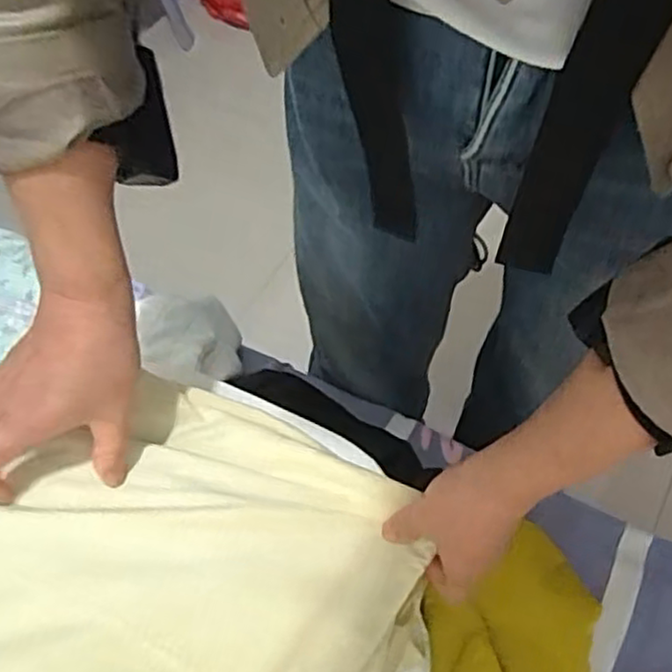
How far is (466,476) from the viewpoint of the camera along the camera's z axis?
0.388 m

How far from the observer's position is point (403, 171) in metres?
0.404

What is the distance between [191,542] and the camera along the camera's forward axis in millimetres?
404

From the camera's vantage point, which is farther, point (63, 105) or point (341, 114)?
point (341, 114)

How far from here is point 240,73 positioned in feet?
4.324

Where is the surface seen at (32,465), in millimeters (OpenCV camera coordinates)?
(-178, 79, 425)

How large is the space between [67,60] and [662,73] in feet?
0.865

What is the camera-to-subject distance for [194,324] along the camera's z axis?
2.157ft

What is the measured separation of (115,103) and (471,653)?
42.3 cm

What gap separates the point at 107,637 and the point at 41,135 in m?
0.249

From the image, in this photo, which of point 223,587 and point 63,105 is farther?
point 223,587

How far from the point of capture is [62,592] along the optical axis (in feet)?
1.202

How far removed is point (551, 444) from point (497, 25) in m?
0.193

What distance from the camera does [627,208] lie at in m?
0.436

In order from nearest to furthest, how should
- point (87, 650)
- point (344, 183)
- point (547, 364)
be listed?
point (87, 650) < point (344, 183) < point (547, 364)

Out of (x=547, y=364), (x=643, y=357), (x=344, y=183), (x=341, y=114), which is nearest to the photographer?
(x=643, y=357)

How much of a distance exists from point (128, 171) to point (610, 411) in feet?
0.971

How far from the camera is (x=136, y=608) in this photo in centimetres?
37.1

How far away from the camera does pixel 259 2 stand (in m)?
0.375

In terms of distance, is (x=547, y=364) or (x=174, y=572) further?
(x=547, y=364)

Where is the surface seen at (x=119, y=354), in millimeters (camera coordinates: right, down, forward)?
(-121, 13, 412)

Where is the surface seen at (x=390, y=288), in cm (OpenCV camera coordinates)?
(4.6, -3.6, 59.5)

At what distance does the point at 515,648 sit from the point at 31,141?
45.2 cm
